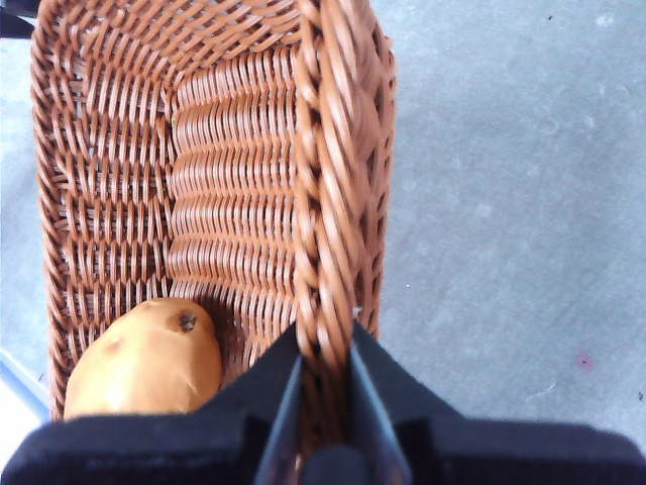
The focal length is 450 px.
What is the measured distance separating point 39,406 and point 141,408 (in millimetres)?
312

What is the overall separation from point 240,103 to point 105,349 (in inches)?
5.07

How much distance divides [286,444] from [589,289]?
29.4cm

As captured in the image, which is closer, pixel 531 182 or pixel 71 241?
pixel 71 241

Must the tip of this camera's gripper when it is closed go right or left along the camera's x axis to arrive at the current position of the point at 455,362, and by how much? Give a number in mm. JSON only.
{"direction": "right", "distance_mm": 91}

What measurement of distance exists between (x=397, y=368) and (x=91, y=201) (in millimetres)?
200

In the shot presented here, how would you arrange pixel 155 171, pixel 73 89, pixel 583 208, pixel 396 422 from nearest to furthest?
pixel 396 422
pixel 73 89
pixel 155 171
pixel 583 208

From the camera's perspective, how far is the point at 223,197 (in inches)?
8.96

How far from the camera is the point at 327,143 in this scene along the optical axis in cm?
11.1

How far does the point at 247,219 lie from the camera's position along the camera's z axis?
0.215 metres

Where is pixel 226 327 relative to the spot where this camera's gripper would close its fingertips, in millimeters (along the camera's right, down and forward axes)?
(-50, 16, 85)

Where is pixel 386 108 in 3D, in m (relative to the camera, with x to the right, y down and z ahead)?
(0.018, -0.043, 0.149)

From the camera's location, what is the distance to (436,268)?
0.351 metres

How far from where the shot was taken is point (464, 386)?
12.80 inches

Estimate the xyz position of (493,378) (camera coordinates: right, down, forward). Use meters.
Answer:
(0.114, 0.097, 0.322)

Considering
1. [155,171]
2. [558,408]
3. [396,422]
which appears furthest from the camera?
[558,408]

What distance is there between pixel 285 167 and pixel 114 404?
0.119m

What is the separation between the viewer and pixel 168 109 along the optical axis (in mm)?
259

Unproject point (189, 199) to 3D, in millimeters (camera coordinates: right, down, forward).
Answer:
(-77, -23, 247)

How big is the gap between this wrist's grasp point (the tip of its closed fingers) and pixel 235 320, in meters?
0.093

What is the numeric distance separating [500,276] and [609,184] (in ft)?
0.337

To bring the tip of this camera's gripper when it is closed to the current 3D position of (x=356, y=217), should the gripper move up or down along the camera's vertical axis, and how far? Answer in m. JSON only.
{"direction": "up", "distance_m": 0.032}

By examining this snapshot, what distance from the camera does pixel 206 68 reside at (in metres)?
0.243

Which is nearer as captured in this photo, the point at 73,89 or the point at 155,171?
the point at 73,89

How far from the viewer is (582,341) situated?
313mm

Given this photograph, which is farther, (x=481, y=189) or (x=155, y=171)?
(x=481, y=189)

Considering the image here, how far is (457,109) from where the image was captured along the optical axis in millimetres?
380
